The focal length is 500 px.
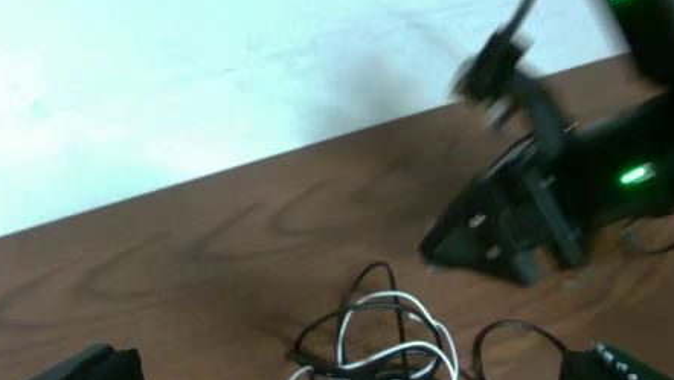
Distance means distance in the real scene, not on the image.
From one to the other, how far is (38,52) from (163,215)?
21.1 centimetres

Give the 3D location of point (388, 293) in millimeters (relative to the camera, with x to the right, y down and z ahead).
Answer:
(53, 108, 511)

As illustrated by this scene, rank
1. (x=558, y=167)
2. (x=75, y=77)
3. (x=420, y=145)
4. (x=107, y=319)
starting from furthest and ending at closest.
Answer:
1. (x=420, y=145)
2. (x=107, y=319)
3. (x=75, y=77)
4. (x=558, y=167)

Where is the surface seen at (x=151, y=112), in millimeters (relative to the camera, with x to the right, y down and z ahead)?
(-189, -79, 514)

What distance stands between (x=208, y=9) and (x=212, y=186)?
21.3 cm

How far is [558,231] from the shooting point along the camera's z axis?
25.4 centimetres

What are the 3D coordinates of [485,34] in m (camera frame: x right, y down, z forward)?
(0.195, -0.203, 0.642)

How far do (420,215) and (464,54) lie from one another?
0.232 meters

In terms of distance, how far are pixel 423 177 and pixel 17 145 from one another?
1.431 ft

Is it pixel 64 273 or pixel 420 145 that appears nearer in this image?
pixel 64 273

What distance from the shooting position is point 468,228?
0.950 ft

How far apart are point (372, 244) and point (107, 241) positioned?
0.288m

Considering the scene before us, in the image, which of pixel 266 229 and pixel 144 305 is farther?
pixel 266 229

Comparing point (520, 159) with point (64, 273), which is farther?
point (64, 273)

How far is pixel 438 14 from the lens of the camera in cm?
58.4

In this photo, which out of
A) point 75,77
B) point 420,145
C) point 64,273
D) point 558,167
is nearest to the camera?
point 558,167

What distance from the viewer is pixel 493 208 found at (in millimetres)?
267

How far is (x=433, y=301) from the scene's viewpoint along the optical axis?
50.8cm

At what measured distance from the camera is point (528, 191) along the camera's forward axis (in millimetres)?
255

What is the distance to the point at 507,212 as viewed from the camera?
0.265 m

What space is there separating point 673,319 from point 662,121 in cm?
37.4

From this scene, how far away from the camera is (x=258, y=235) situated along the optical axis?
0.555 meters

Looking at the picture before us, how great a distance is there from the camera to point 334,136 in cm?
65.7
